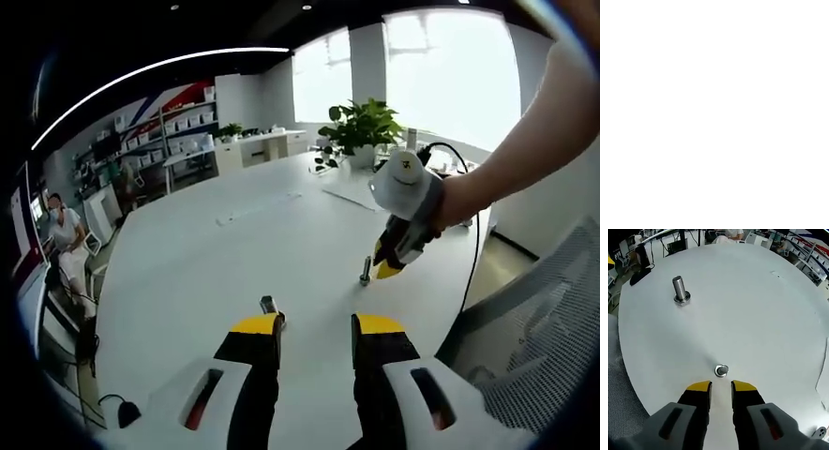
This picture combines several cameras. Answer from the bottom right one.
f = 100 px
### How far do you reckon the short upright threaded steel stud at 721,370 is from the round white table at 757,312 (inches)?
5.9 in

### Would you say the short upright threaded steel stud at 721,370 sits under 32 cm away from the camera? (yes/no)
Yes

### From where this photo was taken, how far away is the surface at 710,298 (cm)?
21.0 cm

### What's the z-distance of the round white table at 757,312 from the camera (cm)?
20.6 cm

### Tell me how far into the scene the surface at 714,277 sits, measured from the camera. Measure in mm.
243 mm

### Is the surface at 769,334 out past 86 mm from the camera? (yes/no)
Yes

